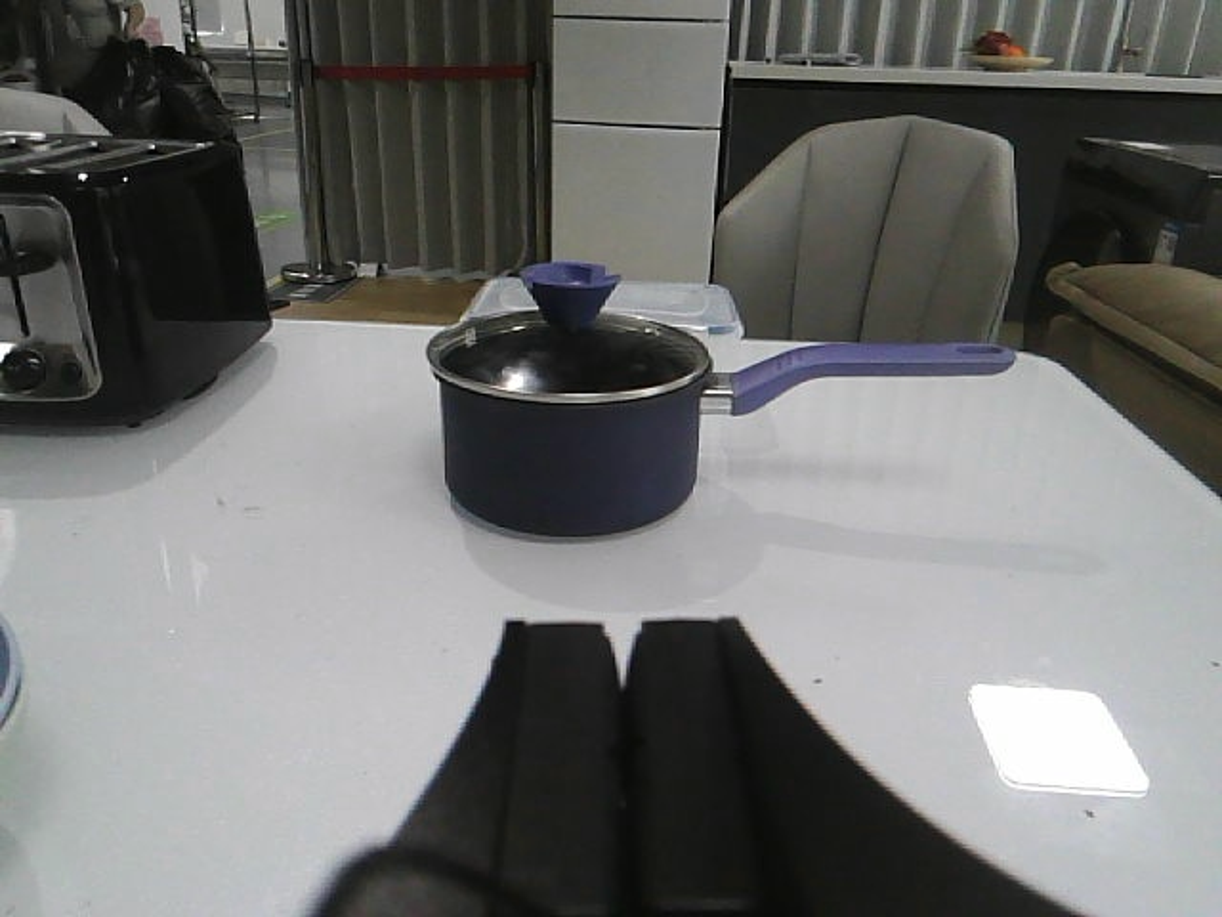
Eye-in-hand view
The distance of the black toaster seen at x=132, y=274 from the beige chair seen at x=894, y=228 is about 1236 mm.
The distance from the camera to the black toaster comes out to 633 mm.
